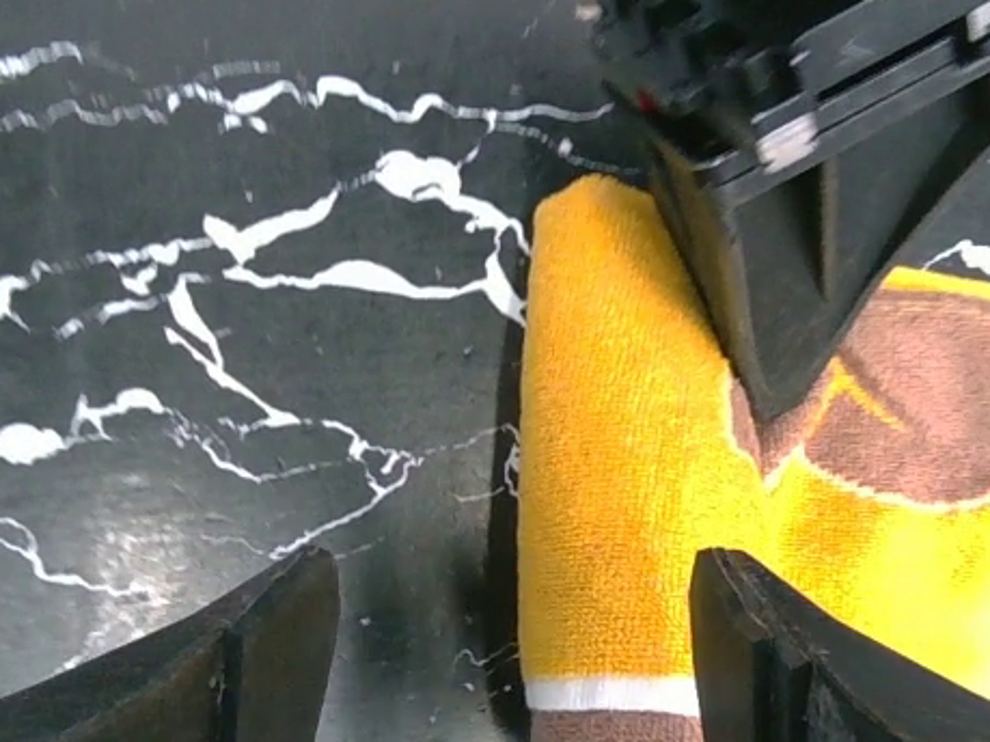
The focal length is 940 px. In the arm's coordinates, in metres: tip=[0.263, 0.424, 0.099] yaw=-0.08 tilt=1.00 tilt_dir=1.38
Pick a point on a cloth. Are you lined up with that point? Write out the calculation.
Cloth: at (902, 492)
Going straight down, the gripper lands at: (466, 566)
Offset right in the picture ≈ 0.103 m
Offset up in the picture ≈ 0.017 m
Picture right, in the arm's axes = (cos(yaw), sin(yaw)) = (cos(-0.08), sin(-0.08)) = (0.997, -0.080)
Picture up, in the arm's axes = (-sin(yaw), cos(yaw)) = (0.080, 0.997)
Move = offset right · picture right + offset up · picture up = 0.103 · (0.997, -0.080) + 0.017 · (0.080, 0.997) = (0.104, 0.009) m
Target = tip + move = (0.263, 0.424) + (0.104, 0.009) = (0.367, 0.433) m
Length of the move = √(0.104² + 0.009²) = 0.104 m
Lined up (within 0.02 m)? 0.104 ≥ 0.02, so no
